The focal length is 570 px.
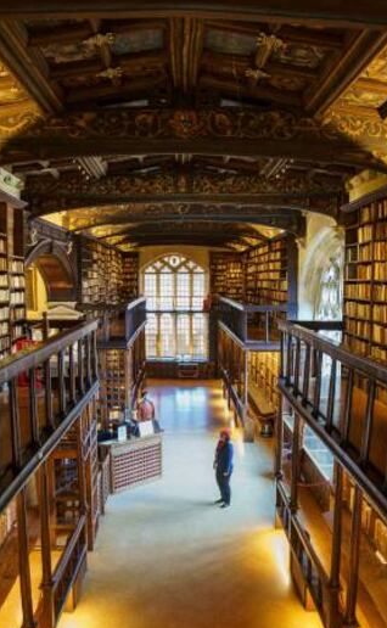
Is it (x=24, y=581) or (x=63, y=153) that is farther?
(x=63, y=153)

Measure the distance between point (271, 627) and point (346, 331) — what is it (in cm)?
440

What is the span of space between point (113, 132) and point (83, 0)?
2.76 meters

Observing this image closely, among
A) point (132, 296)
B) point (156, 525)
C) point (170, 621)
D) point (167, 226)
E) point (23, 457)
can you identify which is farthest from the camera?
point (132, 296)

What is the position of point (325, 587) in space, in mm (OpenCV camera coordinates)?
(1120, 2316, 4717)

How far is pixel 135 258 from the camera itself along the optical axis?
2147 centimetres

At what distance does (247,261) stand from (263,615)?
14546 mm

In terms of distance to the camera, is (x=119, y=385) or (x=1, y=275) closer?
(x=1, y=275)

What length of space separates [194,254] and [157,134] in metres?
15.7

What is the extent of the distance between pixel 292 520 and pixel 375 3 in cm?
482

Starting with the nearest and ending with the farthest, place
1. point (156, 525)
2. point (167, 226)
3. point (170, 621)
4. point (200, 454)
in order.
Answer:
1. point (170, 621)
2. point (156, 525)
3. point (200, 454)
4. point (167, 226)

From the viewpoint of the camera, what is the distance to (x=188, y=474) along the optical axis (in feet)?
31.4

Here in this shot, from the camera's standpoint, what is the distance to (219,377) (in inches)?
786

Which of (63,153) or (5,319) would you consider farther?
(5,319)

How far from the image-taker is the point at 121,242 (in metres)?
18.9

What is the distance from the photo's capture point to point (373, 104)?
5.60 metres

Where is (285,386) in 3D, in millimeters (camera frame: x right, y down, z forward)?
(1043, 827, 6453)

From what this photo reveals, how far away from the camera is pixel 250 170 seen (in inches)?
357

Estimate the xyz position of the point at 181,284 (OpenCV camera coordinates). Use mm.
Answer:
(-445, -1112, 21548)

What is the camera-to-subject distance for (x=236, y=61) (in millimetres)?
5195

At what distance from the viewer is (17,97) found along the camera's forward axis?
546 centimetres

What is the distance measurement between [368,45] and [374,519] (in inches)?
169

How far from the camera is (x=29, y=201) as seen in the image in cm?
909
